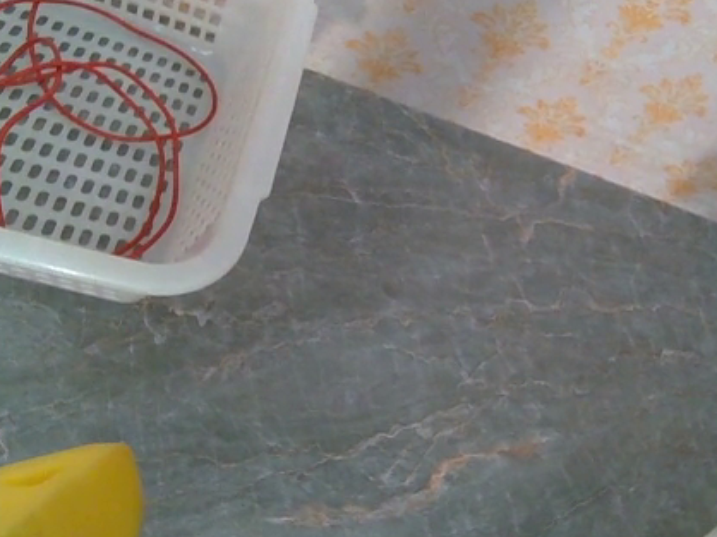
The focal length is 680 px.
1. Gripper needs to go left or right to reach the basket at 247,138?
left
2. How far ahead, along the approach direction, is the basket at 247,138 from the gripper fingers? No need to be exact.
Still 25 centimeters.
